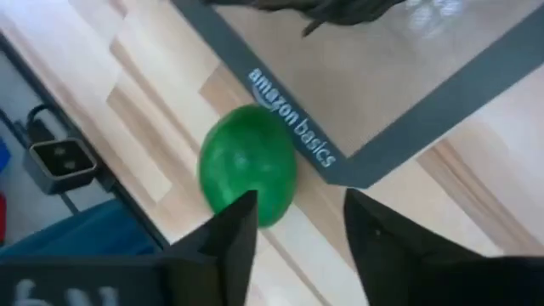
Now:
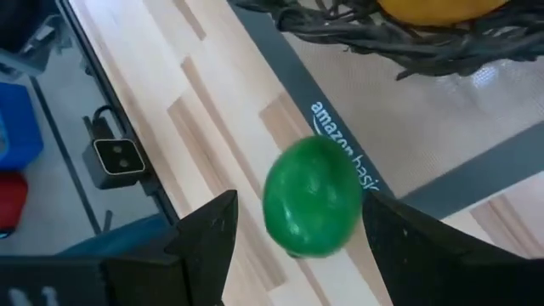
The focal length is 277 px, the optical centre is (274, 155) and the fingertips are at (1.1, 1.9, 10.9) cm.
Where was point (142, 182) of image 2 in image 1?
[99, 179]
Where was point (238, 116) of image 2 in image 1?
[179, 97]
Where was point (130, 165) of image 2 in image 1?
[77, 165]
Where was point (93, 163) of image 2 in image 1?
[35, 170]
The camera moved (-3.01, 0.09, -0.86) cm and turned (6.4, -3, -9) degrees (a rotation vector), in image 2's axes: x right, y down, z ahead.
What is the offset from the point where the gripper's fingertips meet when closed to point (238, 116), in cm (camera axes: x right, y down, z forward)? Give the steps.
In image 1: (179, 97)
Lens distortion: small
With the camera's turn undone = (179, 97) rotated by (-6.4, 3, 9) degrees = (204, 117)
Disparity in x = 204 − 238 = -34 px
Pixels from centre = 204 − 274 = -70 px
Depth = (focal length × move right − pixels from centre × move ahead) ÷ disparity = (277 × (-3.01) − (-70) × (-0.86)) ÷ (-34) = (-833.77 − 60.2) ÷ (-34) = -893.97 ÷ (-34) = 26.3 cm
Right of the camera = (x − centre x) × depth ÷ focal length = (238 − 274) × 26.3 ÷ 277 = -3.4 cm
Down from the camera = (y − centre y) × depth ÷ focal length = (116 − 155) × 26.3 ÷ 277 = -3.7 cm
Offset = (right, down, depth) − fingertips = (-3.4, -3.7, 26.3) − (1.1, 1.9, 10.9) = (-4.5, -5.6, 15.4) cm
Between the fingers? no
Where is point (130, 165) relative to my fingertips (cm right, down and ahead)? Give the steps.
In image 1: (77, 165)
Lens distortion: small
With the camera's turn undone = (77, 165) rotated by (-6.4, 3, 9) degrees = (96, 166)
Disparity in x = 96 − 130 = -34 px
Pixels from centre = 96 − 274 = -178 px
Depth = (focal length × move right − pixels from centre × move ahead) ÷ disparity = (277 × (-3.01) − (-178) × (-0.86)) ÷ (-34) = (-833.77 − 153.08) ÷ (-34) = -986.85 ÷ (-34) = 29.0 cm
Right of the camera = (x − centre x) × depth ÷ focal length = (130 − 274) × 29.0 ÷ 277 = -15.1 cm
Down from the camera = (y − centre y) × depth ÷ focal length = (165 − 155) × 29.0 ÷ 277 = 1.0 cm
Offset = (right, down, depth) − fingertips = (-15.1, 1.0, 29.0) − (1.1, 1.9, 10.9) = (-16.2, -0.9, 18.1) cm
Between the fingers? no
